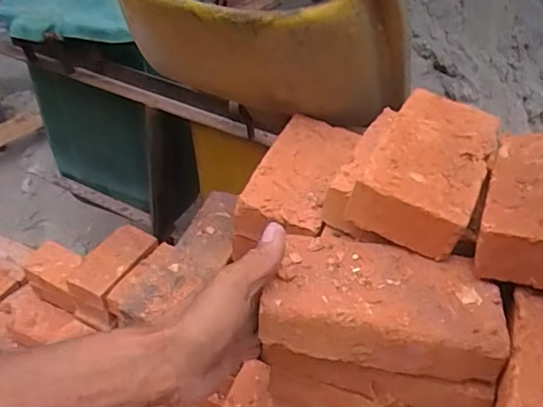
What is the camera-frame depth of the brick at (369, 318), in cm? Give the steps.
Edge pixels: (260, 297), (510, 342)
True size across the view ≈ 18.0 cm
Size in the image = √((510 - 260)² + (342 - 297)²) = 254 px
Focal length ≈ 530 px
Depth = focal length · true size / size in the image = 530 · 18.0 / 254 = 37.6 cm
